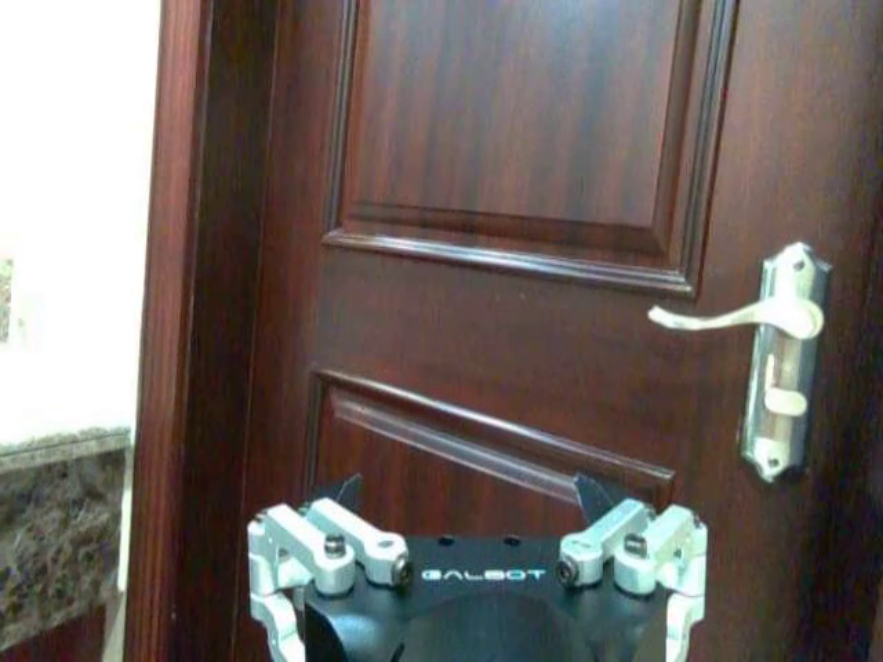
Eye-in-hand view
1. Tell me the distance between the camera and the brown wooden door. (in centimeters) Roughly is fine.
50
